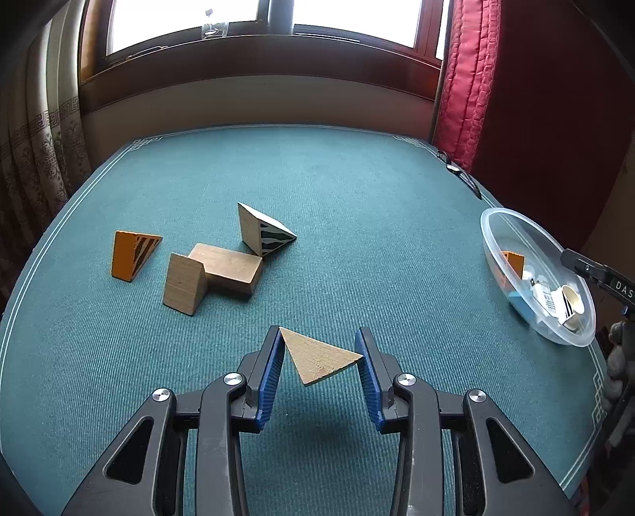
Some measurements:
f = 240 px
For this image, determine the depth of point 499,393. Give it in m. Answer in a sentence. Relative to the camera, point 499,393 sits at a depth of 0.133 m.
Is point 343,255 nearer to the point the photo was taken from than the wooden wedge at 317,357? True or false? False
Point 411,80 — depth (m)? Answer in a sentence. The distance from the camera to point 411,80 is 0.488 m.
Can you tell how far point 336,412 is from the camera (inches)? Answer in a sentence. The distance from the camera to point 336,412 is 4.9 in.
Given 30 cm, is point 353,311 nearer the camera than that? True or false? True
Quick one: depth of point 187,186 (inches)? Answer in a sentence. In camera coordinates, point 187,186 has a depth of 10.6 in.
